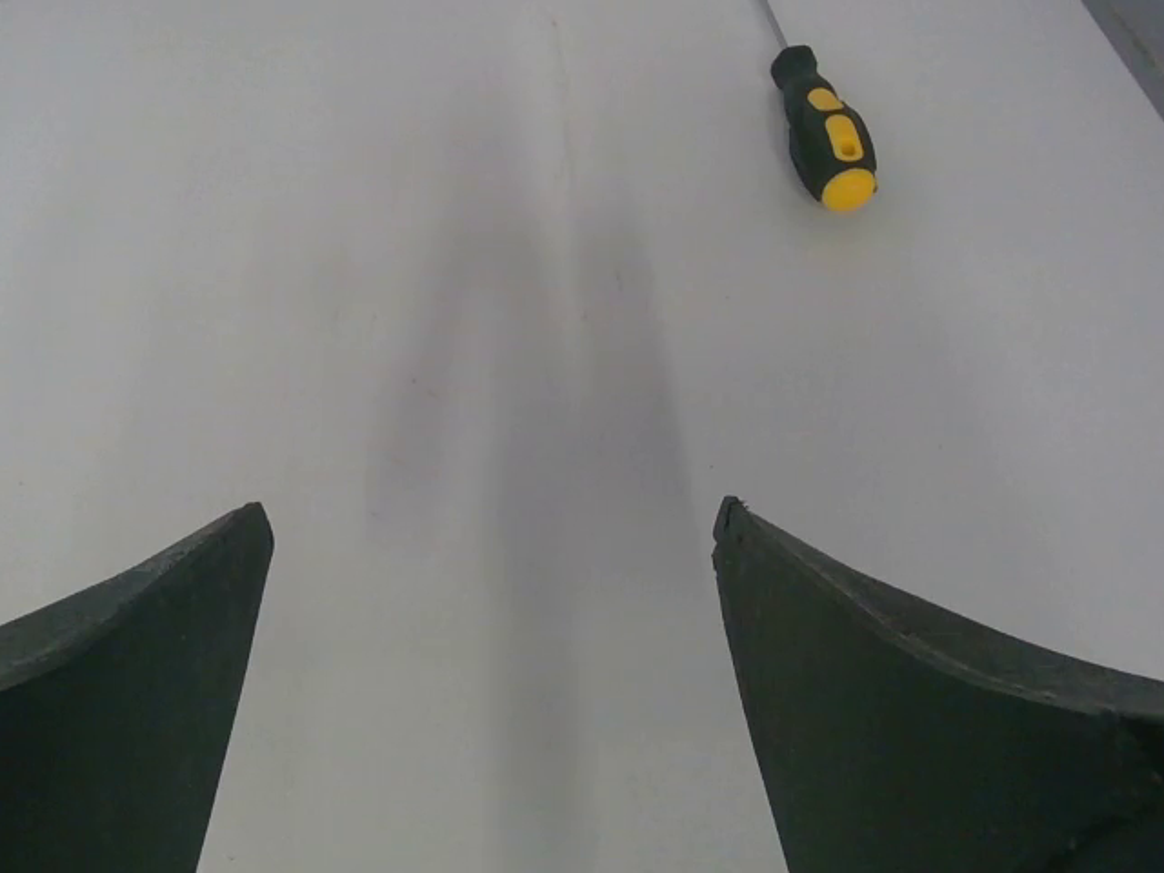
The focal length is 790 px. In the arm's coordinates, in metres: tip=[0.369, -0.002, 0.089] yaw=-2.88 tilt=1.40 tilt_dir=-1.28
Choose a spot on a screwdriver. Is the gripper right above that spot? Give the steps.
Screwdriver: pixel (824, 142)
Spot straight below the gripper: (535, 637)
Gap right in the image ~ 0.106 m
Gap up in the image ~ 0.160 m
Image right, in the arm's axes = (cos(yaw), sin(yaw)) = (cos(-2.88), sin(-2.88)) = (-0.966, -0.259)
Image up, in the arm's axes = (-sin(yaw), cos(yaw)) = (0.259, -0.966)
Move = gap right * image right + gap up * image up = 0.106 * (-0.966, -0.259) + 0.160 * (0.259, -0.966) = (-0.061, -0.182) m
Target = tip + move = (0.369, -0.002) + (-0.061, -0.182) = (0.308, -0.184) m
Length of the move = sqrt((-0.061)**2 + (-0.182)**2) = 0.192 m
Lined up (within 0.02 m)? 0.192 >= 0.02, so no
